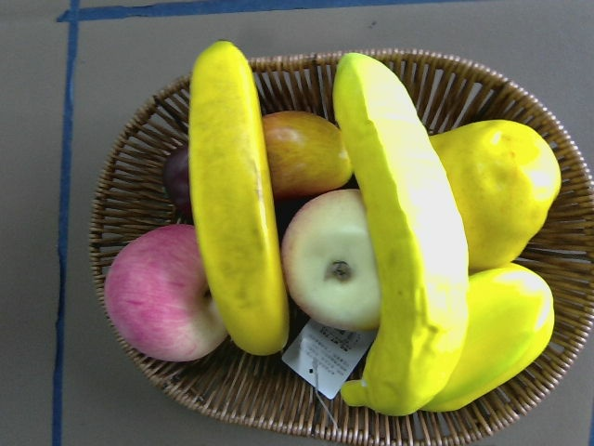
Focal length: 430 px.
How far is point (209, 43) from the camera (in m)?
0.318
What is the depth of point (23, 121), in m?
0.366
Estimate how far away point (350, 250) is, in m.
0.216
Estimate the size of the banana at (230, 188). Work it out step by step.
Physical size ≈ 17.1 cm
Opposite edges: (210, 47), (254, 354)
Size in pixels = √((254 - 210)² + (354 - 47)²) = 310 px
